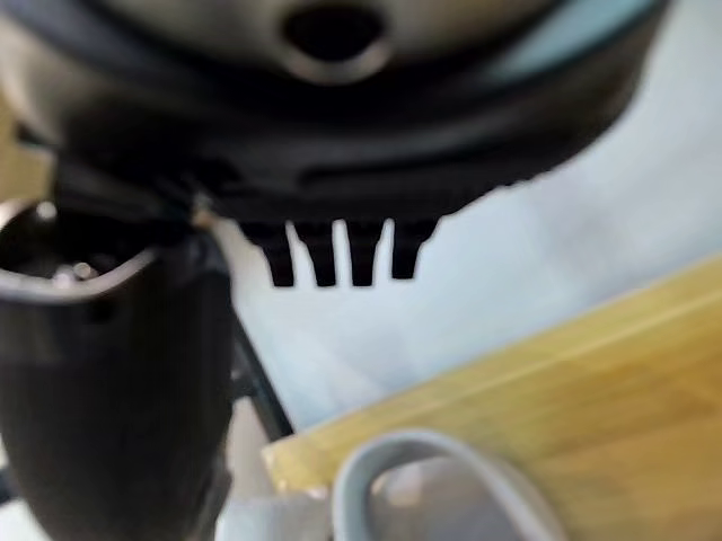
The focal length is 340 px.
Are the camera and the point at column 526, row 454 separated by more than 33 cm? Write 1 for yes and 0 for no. 0
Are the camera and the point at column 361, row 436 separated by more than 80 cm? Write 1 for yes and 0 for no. 0
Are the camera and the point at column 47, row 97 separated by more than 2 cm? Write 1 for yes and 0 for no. 1
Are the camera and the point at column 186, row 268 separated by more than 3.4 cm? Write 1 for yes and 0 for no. 1
